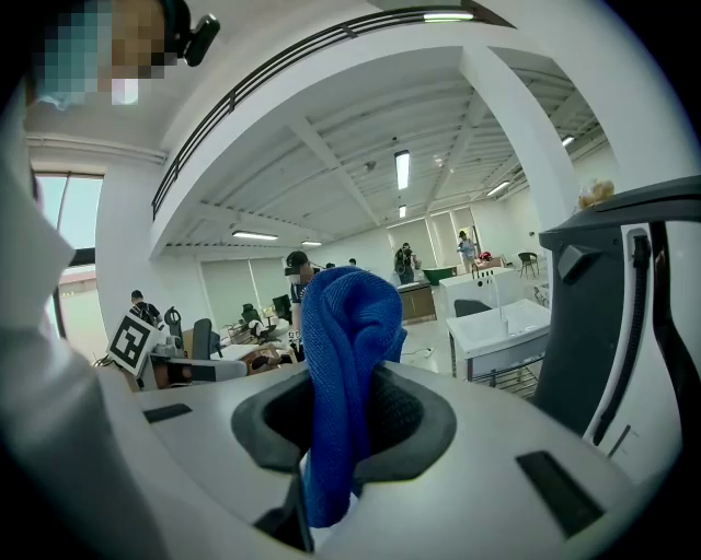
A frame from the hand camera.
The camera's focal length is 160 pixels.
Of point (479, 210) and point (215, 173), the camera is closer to point (215, 173).
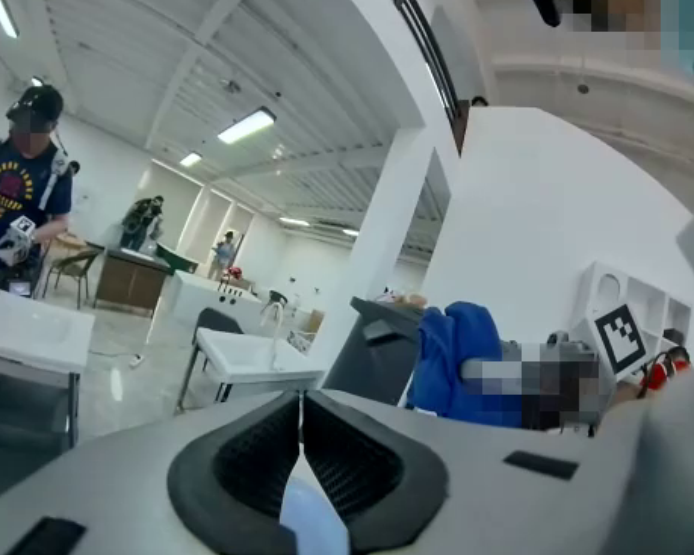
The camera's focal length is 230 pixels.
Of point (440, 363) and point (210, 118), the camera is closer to point (440, 363).
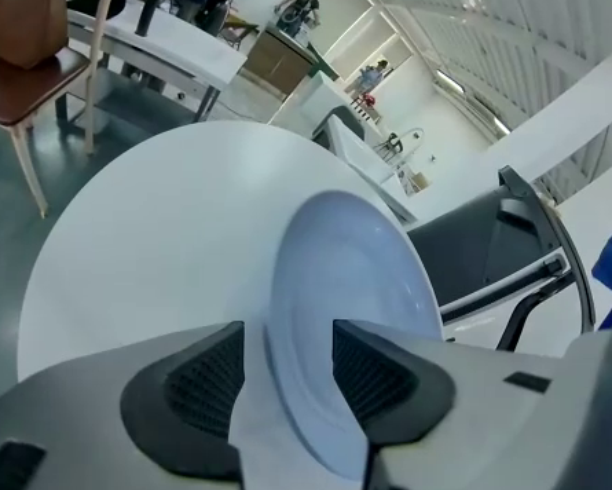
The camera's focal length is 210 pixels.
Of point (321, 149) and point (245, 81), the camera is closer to point (321, 149).
